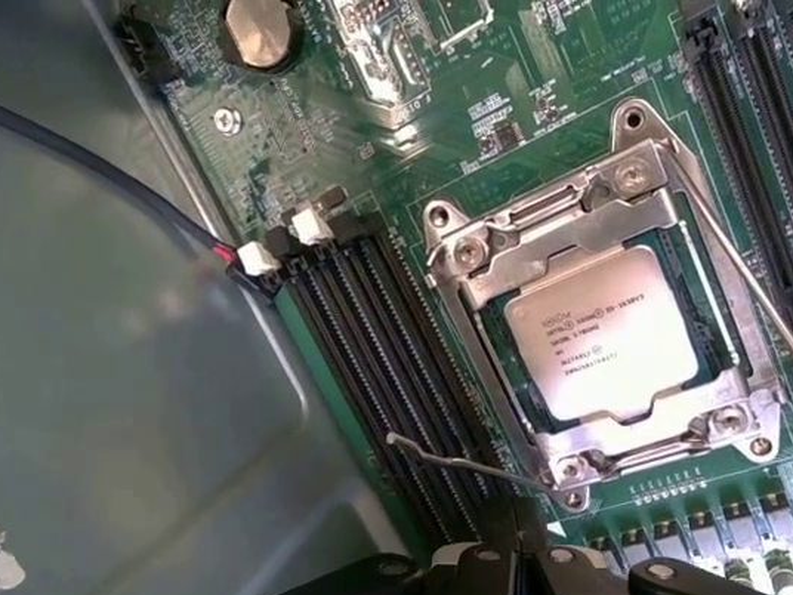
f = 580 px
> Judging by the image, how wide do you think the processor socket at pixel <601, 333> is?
4.3 centimeters
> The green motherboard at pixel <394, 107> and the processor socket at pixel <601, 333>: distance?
Approximately 8.4 centimeters.
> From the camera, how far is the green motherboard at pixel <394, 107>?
It's 15.9 centimeters away.
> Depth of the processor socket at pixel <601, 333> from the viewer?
It's about 15.6 centimeters away.
